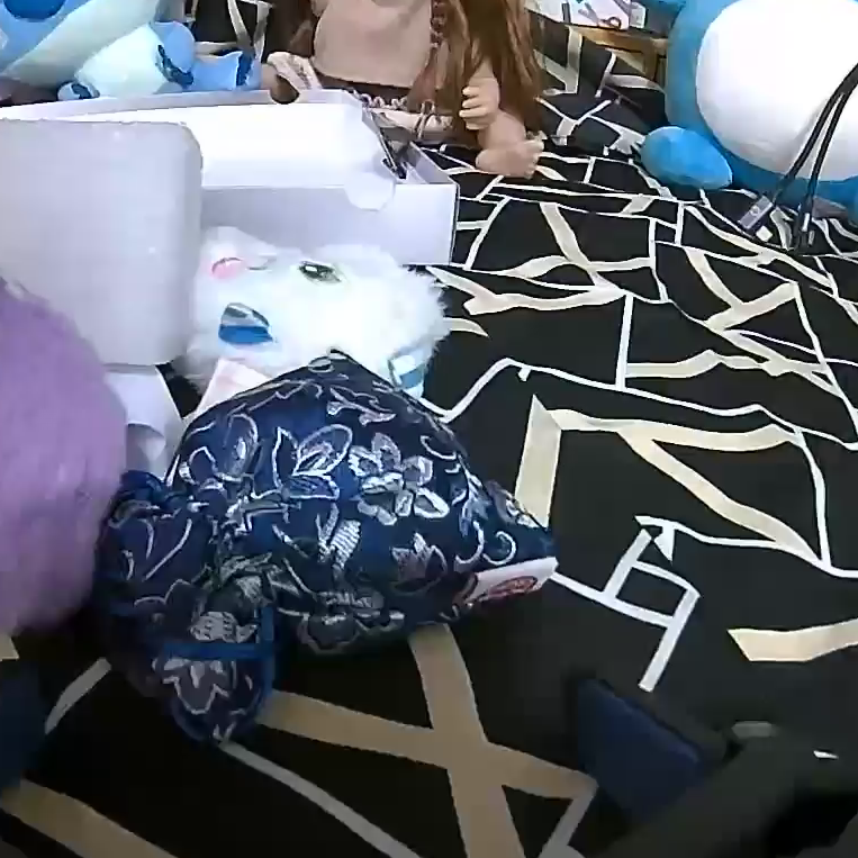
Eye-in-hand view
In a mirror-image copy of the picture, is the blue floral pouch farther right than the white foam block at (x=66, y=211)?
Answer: no
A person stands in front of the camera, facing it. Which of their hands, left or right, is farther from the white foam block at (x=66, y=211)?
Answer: left
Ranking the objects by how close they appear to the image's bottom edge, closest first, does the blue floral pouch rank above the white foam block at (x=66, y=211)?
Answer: yes
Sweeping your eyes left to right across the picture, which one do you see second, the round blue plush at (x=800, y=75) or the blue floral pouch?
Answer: the round blue plush
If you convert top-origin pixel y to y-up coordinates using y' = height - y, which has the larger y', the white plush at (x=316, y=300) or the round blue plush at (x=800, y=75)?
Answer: the round blue plush
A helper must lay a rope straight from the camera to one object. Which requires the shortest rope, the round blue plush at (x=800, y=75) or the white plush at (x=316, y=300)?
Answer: the white plush
